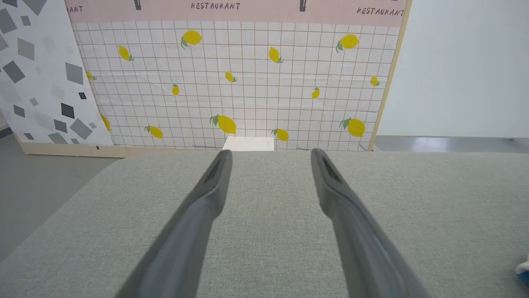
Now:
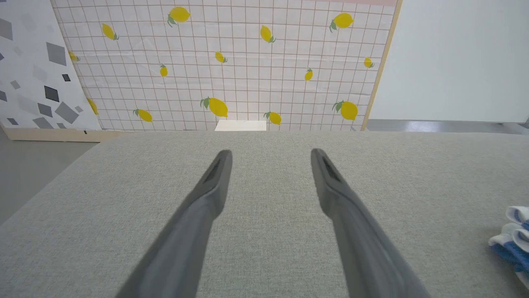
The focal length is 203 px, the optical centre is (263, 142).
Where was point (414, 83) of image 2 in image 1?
[421, 100]
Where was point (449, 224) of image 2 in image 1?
[462, 253]
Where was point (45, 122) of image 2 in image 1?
[60, 138]
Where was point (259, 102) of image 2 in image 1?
[267, 120]
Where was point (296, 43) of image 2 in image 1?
[303, 63]
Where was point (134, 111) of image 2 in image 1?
[145, 127]
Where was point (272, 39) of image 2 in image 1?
[280, 60]
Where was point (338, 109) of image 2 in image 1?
[345, 126]
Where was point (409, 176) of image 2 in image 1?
[420, 201]
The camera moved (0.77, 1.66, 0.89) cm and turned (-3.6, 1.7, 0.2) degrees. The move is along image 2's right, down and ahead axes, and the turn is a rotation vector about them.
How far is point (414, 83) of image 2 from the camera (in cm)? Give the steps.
In image 1: (421, 100)
Lens distortion: small
Corrected for the turn = (421, 100) rotated by (3.6, -1.7, -0.2) degrees = (414, 87)
Disparity in y = 87 - 83 = 4 px, too small to triangulate
Estimated depth ≈ 98.6 cm
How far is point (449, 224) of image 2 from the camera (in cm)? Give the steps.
In image 1: (462, 253)
Lens distortion: too large to triangulate
Estimated depth ≈ 21.8 cm
